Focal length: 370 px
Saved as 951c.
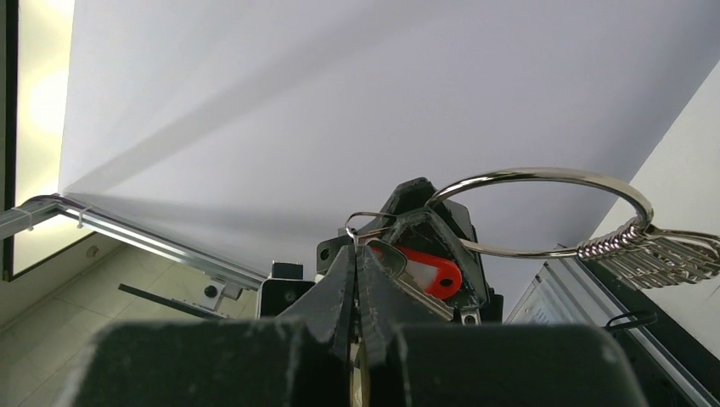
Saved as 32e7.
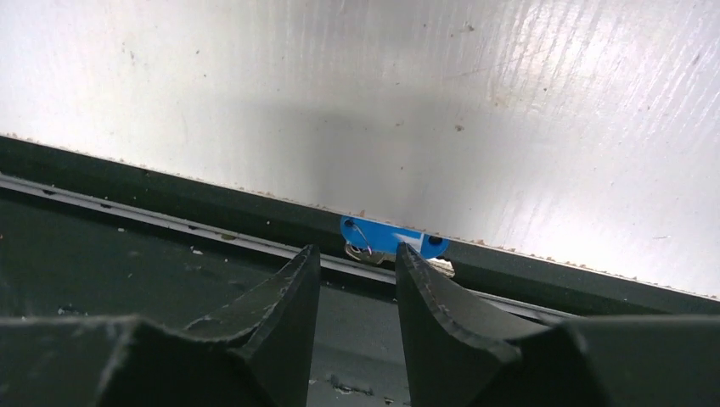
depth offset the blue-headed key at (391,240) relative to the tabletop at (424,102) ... 0.03m
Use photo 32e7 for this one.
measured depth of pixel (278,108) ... 0.13m
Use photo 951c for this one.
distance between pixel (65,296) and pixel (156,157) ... 2.71m
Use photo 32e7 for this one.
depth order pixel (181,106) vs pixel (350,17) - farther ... pixel (181,106)
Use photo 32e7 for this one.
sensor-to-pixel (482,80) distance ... 0.11m
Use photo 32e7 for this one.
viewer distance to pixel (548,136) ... 0.11m
